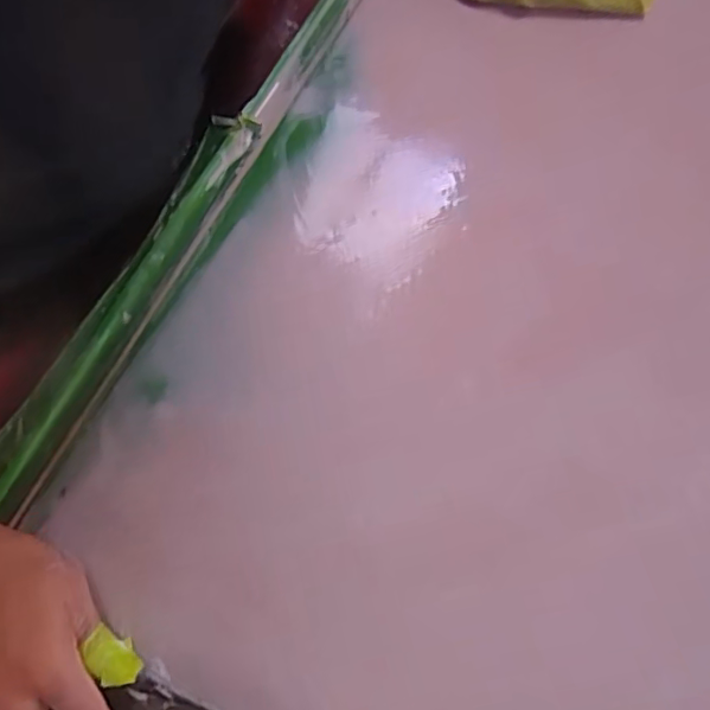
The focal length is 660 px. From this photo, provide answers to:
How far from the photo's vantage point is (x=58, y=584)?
0.36 meters

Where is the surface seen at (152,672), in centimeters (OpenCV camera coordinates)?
(-11.8, 18.3, 38.7)

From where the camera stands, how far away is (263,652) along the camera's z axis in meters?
0.40

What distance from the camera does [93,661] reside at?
1.191 ft

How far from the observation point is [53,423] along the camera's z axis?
0.41 m

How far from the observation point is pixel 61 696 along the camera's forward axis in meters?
0.34

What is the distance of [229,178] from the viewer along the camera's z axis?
0.43 meters

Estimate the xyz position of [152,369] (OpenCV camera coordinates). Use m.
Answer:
(-0.129, 0.009, 0.411)

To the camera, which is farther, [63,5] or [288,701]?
[288,701]

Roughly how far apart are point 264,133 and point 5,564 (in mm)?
301

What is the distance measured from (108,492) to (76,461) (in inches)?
1.11

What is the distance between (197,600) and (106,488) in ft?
0.29

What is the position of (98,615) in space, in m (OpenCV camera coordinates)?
(-0.147, 0.149, 0.378)

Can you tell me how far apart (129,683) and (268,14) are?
16.98 inches

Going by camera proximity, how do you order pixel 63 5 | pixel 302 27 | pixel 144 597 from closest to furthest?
pixel 63 5 < pixel 144 597 < pixel 302 27

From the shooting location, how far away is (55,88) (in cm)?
36.5

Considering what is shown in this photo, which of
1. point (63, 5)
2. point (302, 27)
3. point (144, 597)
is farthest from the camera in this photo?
point (302, 27)

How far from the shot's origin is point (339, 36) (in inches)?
17.52

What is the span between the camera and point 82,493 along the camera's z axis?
0.40m

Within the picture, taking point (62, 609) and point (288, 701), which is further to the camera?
point (288, 701)

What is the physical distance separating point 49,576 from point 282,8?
15.44 inches

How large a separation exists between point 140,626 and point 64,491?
0.09m

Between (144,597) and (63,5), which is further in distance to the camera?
(144,597)
